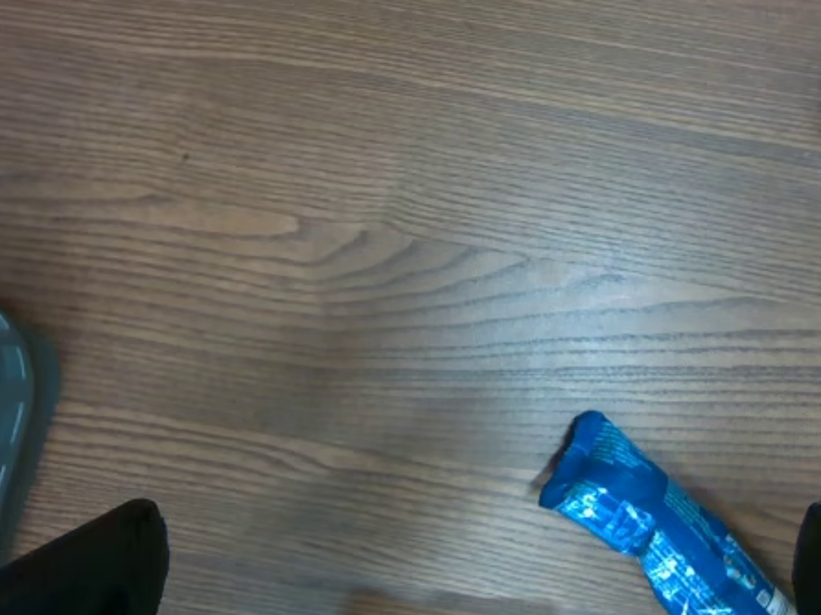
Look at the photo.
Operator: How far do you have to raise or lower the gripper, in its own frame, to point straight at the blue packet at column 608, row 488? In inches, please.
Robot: 5.5 in down.
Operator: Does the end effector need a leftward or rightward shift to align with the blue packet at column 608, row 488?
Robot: Right.
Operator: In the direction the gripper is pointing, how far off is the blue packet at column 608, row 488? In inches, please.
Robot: Approx. 6.6 in.
